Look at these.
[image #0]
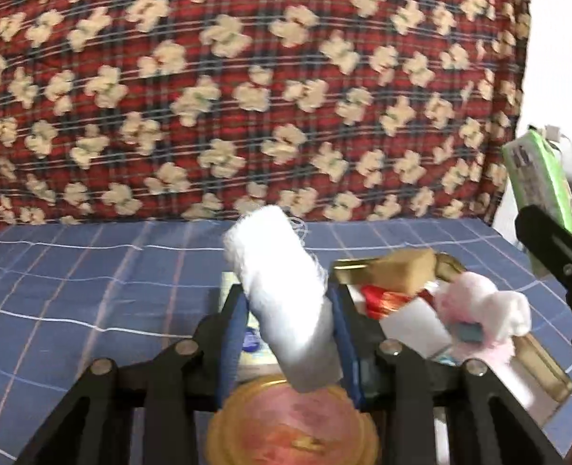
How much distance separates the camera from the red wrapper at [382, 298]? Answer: 286 millimeters.
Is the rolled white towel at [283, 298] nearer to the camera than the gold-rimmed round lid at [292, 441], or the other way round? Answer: The rolled white towel.
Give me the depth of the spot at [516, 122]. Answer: 527 millimeters.
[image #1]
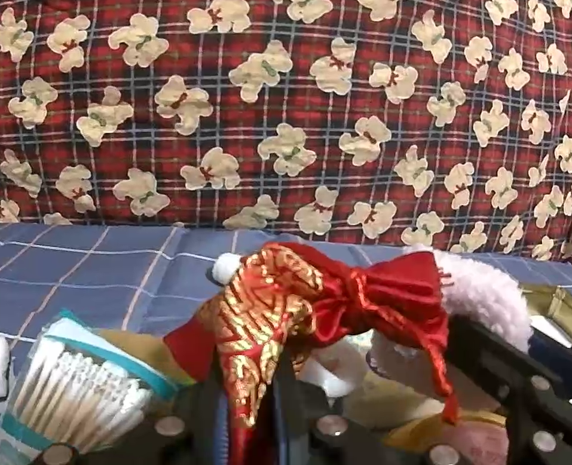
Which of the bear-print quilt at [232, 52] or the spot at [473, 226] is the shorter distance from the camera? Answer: The bear-print quilt at [232, 52].
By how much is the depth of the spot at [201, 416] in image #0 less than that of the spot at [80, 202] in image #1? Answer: 250 millimeters.
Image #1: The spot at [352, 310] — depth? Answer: 113 millimeters.
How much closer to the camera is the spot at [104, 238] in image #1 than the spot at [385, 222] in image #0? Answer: 169 millimeters.
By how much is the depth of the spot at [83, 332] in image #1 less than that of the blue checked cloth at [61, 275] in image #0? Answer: 196 millimeters.
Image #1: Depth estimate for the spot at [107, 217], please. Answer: 477 millimeters.
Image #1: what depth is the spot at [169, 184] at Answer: 463 millimeters.
